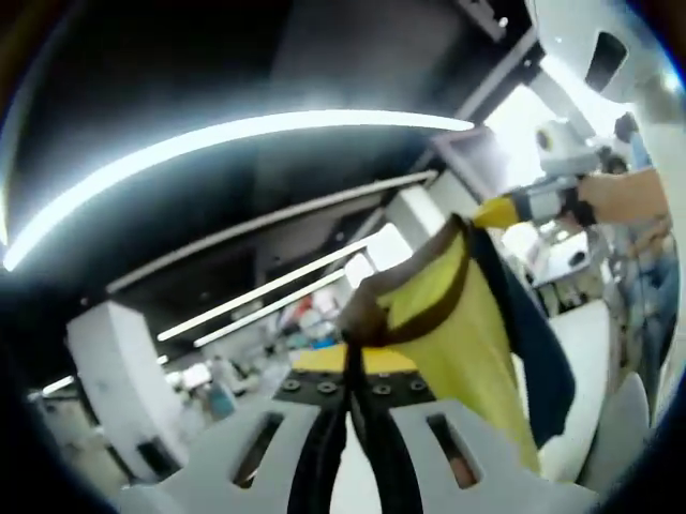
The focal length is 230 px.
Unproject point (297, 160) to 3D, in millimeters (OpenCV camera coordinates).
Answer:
(-648, -1067, 2508)

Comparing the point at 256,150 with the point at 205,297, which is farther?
the point at 205,297

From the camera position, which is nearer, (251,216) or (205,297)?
(251,216)

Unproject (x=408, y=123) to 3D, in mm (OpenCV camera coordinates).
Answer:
(651, -1451, 2279)

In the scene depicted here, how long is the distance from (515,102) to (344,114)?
153.32 inches

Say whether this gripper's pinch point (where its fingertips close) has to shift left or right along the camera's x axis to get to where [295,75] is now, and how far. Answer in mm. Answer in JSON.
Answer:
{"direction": "left", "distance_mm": 473}

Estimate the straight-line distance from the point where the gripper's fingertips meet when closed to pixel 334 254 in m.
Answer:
6.044

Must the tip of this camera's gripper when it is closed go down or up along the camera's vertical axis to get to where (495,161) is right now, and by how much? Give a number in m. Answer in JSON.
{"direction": "up", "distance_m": 0.432}

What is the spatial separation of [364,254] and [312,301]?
2.523m

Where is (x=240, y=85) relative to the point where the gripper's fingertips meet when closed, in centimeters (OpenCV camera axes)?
(-86.0, -132.8, 113.9)

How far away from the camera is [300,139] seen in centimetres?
224.0

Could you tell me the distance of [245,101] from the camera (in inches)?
56.60

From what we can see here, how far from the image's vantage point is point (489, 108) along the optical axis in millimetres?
3277

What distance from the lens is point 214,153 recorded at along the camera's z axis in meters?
1.713

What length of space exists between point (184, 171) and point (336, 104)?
1.651 metres

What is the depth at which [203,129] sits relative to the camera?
3.493 ft

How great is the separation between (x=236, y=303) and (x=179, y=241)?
2.749 meters

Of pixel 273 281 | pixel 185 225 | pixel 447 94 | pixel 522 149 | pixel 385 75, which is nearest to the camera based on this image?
pixel 385 75

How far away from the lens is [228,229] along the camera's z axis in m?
2.532

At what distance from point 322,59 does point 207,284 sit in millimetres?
3745

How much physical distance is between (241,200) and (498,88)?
187.56 inches

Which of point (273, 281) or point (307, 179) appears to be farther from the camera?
point (273, 281)

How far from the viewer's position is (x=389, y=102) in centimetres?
235.1

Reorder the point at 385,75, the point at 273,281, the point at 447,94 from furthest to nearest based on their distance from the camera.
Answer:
the point at 273,281 > the point at 447,94 > the point at 385,75

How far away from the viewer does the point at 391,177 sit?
4222 mm

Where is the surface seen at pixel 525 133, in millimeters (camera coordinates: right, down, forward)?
(3362, -2263, 3016)

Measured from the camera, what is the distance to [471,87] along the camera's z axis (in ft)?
8.370
